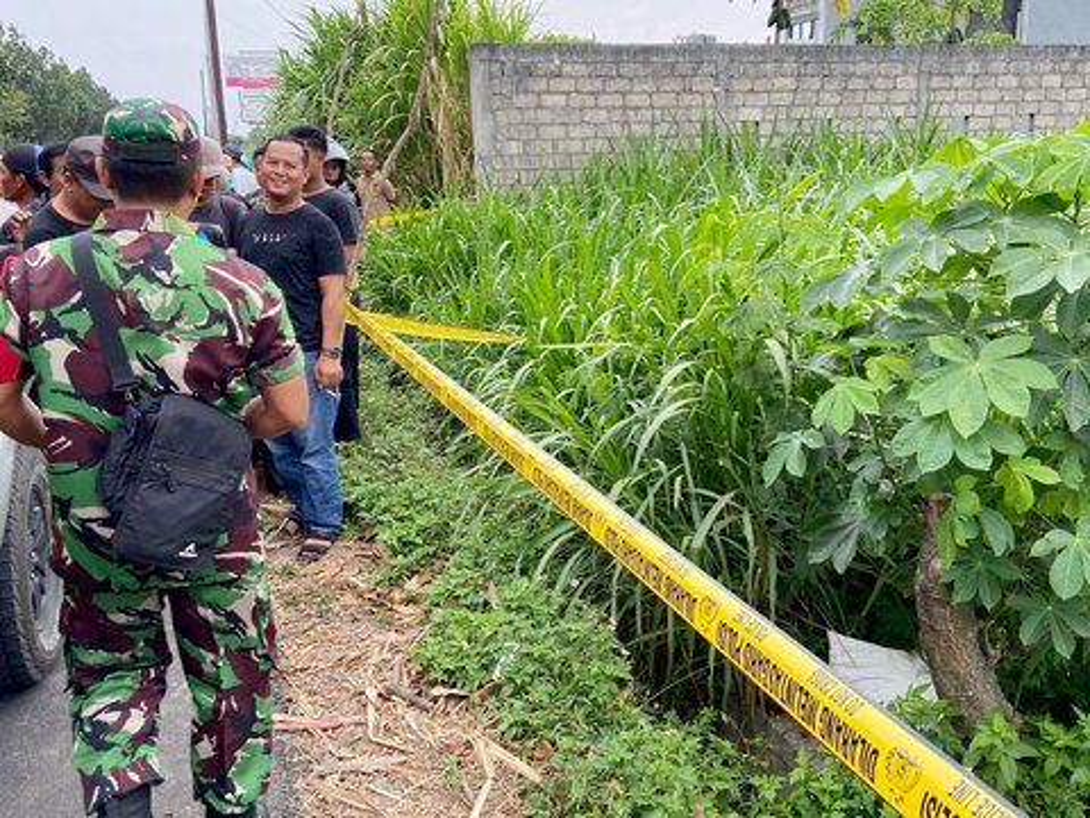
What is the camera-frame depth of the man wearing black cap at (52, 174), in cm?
567.2
